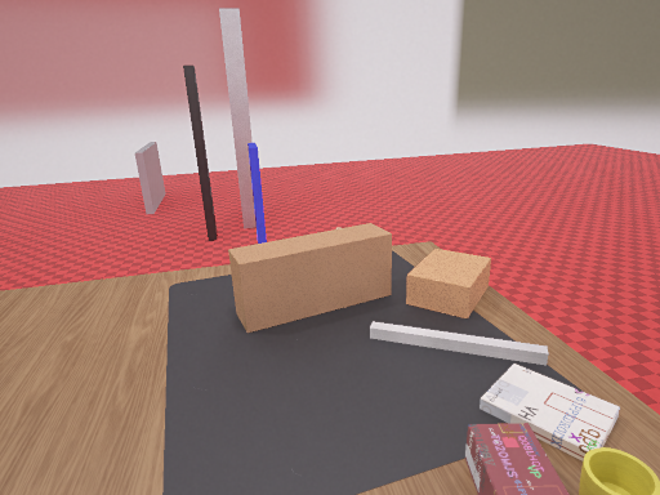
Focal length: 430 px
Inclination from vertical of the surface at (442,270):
90 degrees
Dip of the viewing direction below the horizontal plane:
21 degrees
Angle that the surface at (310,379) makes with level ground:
0 degrees
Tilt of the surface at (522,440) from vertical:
90 degrees
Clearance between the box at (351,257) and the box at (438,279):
1.0 in
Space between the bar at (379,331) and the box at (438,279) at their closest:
2.0 in
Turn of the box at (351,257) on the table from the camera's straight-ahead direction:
65 degrees
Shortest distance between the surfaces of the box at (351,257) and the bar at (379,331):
2.3 in
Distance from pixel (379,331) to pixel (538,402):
6.0 in
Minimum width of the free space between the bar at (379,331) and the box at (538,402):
0.8 in
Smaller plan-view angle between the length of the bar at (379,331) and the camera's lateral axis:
19 degrees
